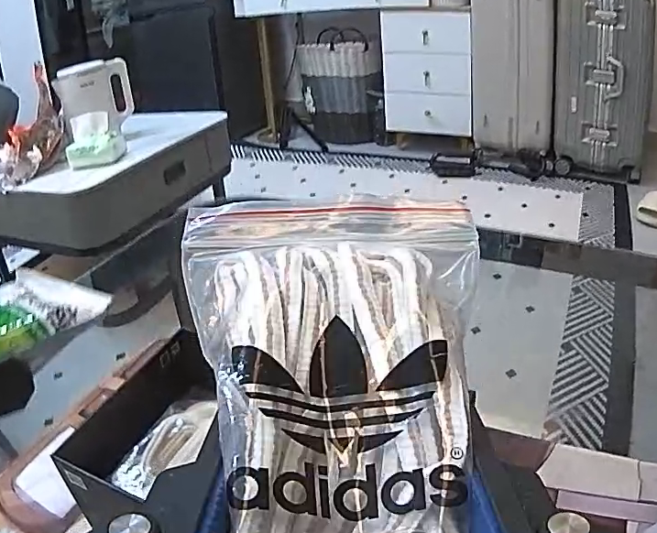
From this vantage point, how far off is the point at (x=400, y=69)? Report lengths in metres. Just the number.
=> 2.04
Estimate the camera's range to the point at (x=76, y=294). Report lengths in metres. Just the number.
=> 0.18
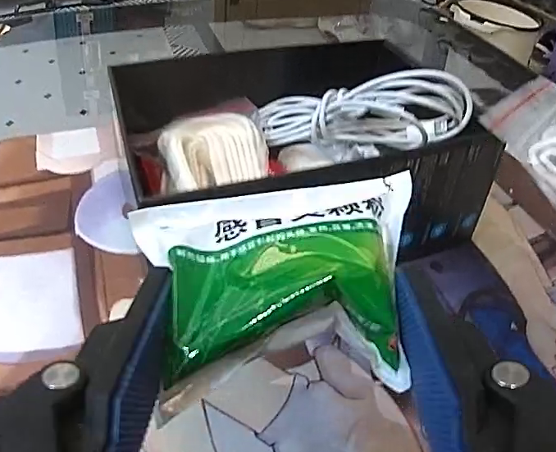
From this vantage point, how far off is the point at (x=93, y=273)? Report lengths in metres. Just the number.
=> 0.24
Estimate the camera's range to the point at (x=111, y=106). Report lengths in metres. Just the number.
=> 0.36
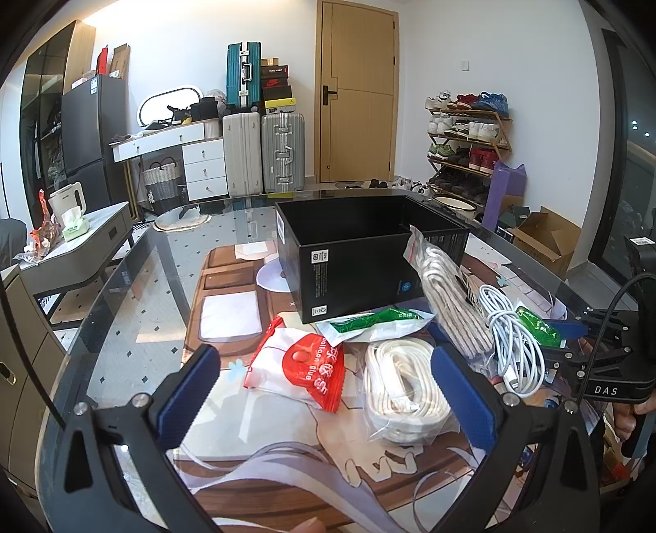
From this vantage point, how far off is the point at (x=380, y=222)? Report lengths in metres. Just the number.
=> 0.32
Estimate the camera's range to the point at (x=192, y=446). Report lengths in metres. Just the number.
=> 0.11
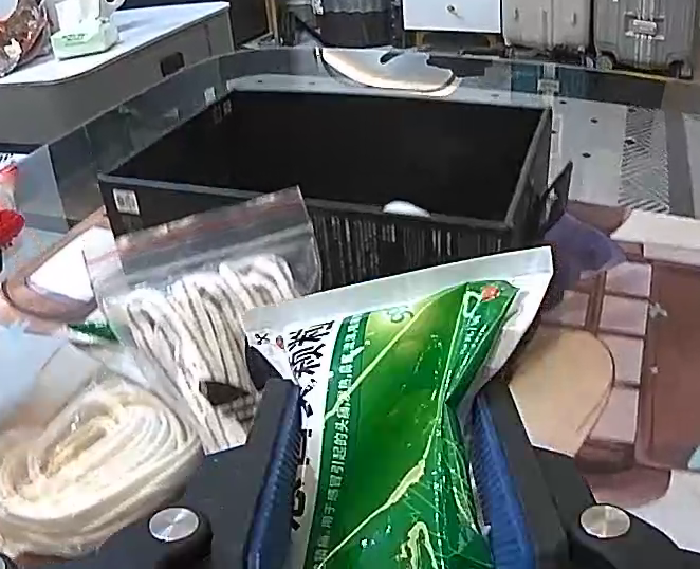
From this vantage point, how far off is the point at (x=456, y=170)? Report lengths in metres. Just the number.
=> 0.32
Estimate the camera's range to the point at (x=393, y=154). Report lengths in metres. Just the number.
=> 0.33
